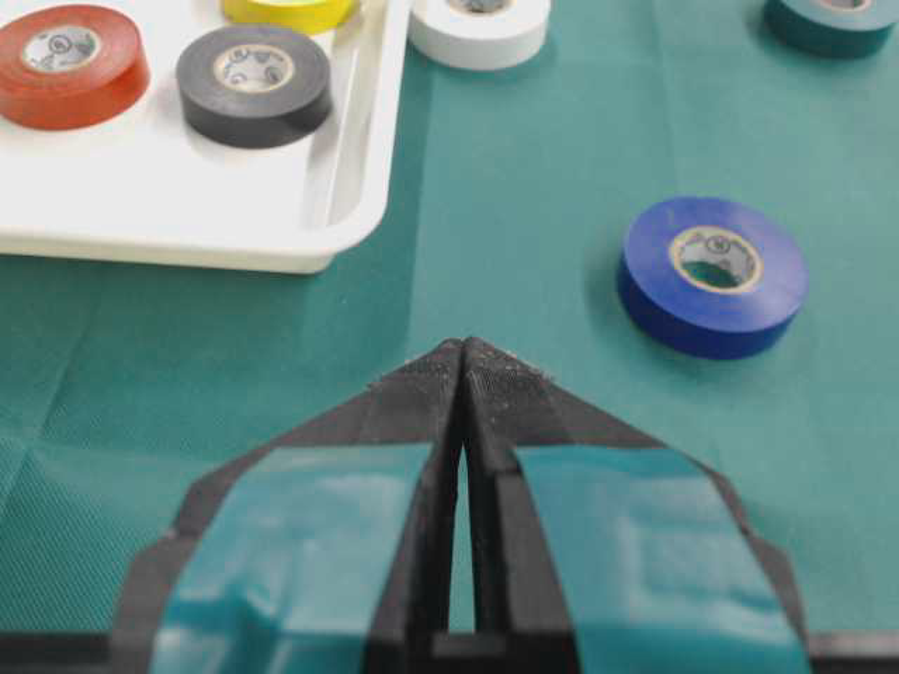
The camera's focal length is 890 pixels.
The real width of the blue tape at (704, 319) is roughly 68 millimetres.
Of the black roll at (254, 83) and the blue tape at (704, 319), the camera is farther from the black roll.
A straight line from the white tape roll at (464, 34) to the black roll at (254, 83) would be 108 millimetres long.
